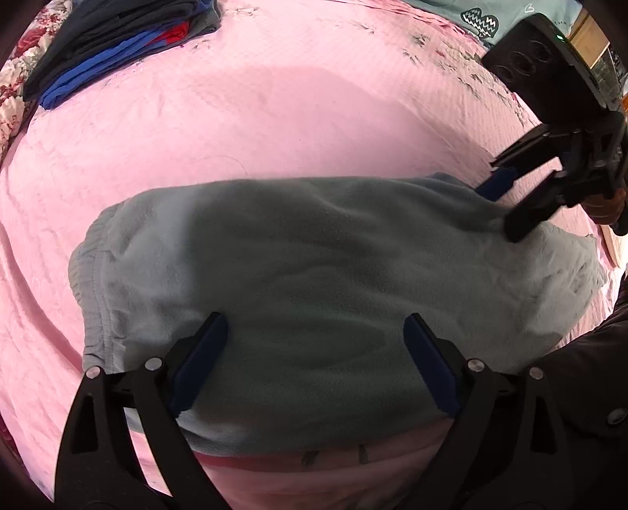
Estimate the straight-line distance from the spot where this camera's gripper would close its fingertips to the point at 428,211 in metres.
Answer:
0.095

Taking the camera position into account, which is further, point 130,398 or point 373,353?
point 373,353

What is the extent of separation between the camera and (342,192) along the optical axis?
13.0cm

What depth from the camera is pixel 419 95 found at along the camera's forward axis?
0.198 metres

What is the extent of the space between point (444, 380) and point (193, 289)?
0.120 metres

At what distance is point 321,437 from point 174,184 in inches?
6.51

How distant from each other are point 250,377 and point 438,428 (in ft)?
0.391

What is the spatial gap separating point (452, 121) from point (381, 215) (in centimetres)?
17.1

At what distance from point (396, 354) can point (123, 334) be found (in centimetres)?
14.8

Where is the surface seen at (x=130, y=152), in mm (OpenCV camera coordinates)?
(-134, -72, 127)

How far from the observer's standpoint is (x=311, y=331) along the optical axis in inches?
4.44

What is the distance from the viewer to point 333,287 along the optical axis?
0.393 ft

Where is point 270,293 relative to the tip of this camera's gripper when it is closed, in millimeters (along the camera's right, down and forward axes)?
(-21, -14, -14)

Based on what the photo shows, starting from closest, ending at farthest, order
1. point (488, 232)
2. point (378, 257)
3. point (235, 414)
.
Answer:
point (235, 414) → point (378, 257) → point (488, 232)

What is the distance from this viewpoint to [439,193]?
0.143 meters

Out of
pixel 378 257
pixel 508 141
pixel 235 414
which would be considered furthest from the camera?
pixel 508 141

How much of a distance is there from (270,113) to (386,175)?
0.095 metres

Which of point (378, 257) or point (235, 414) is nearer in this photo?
point (235, 414)

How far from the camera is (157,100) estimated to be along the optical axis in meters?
0.142

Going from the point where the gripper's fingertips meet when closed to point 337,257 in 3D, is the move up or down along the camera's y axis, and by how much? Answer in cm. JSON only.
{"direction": "up", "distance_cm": 3.1}

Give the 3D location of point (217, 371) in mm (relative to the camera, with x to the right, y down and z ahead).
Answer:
(-46, 57, 98)

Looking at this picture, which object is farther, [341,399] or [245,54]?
[245,54]

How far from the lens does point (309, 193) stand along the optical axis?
0.123 meters

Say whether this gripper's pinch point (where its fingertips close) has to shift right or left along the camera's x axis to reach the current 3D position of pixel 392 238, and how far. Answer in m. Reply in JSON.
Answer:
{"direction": "right", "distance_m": 0.045}

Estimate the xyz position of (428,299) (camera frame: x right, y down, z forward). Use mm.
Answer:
(66, 28, 127)

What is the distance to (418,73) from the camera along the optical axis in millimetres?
214

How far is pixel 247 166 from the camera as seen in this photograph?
0.140 metres
